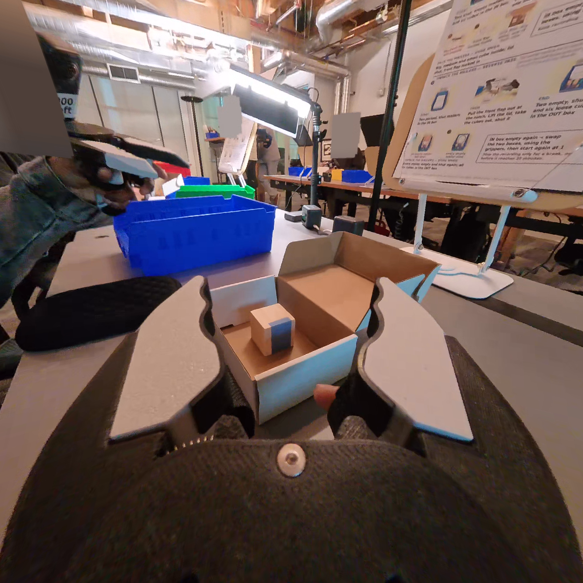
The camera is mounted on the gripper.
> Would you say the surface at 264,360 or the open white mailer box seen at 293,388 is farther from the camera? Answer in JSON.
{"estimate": "surface at 264,360"}
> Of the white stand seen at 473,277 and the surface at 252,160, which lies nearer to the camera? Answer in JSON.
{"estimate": "white stand seen at 473,277"}
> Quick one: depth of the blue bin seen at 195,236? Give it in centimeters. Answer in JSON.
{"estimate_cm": 44.7}
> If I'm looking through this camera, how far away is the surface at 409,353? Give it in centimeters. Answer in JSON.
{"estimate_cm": 7.9}
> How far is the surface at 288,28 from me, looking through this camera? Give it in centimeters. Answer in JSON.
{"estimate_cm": 431.8}
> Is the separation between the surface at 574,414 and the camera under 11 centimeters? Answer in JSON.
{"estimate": false}
